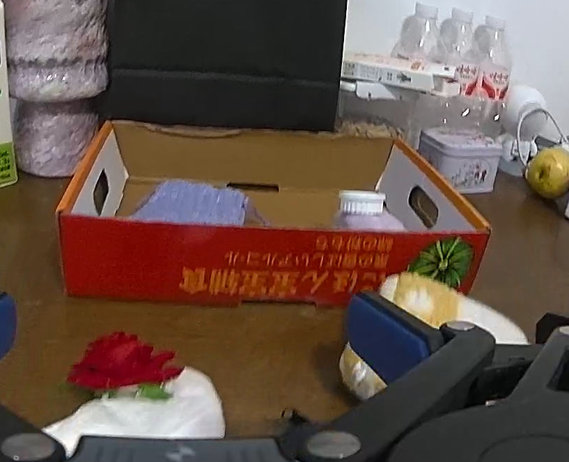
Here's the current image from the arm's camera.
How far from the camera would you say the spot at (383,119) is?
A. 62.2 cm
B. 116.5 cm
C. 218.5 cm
A.
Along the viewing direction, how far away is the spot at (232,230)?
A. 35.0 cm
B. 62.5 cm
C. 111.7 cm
A.
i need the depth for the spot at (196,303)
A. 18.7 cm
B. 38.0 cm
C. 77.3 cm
B.
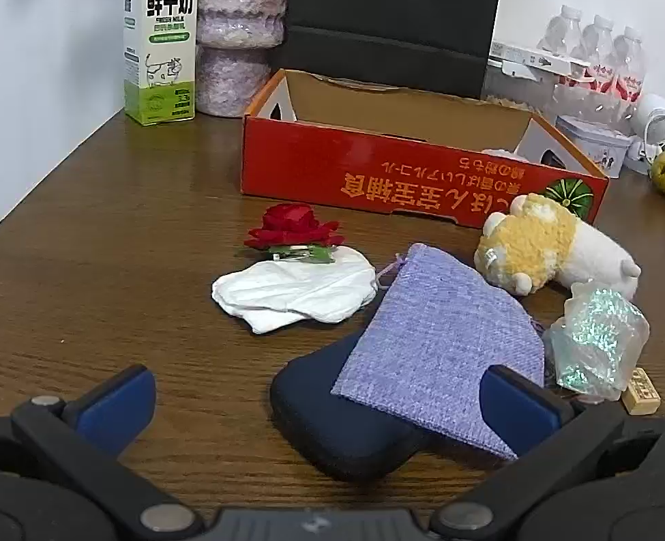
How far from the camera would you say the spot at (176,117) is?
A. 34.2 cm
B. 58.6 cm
B.
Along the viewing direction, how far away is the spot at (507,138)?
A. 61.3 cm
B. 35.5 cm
A.
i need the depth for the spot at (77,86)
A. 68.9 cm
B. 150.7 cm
A.
